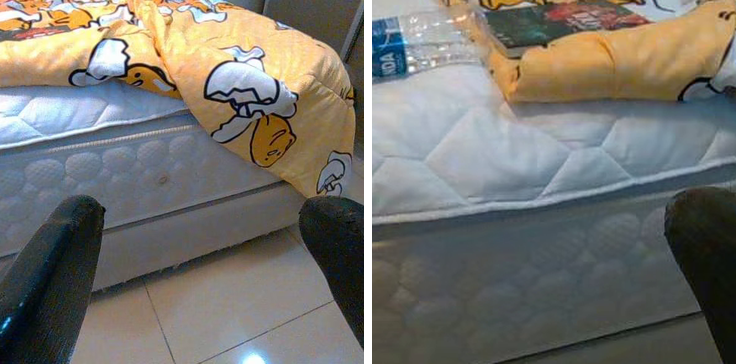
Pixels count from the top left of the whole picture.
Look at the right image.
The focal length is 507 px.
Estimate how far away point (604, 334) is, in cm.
62.4
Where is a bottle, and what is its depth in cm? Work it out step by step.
Position in the image: (392, 49)
Endpoints: (383, 17), (394, 78)
Size in pixels = sqrt((394 - 383)^2 + (78 - 17)^2) = 62 px
True size ≈ 6.6 cm
Distance = focal length * true size / size in pixels = 507 * 6.6 / 62 = 54.0 cm
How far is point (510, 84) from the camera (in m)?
0.507
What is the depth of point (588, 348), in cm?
62.8
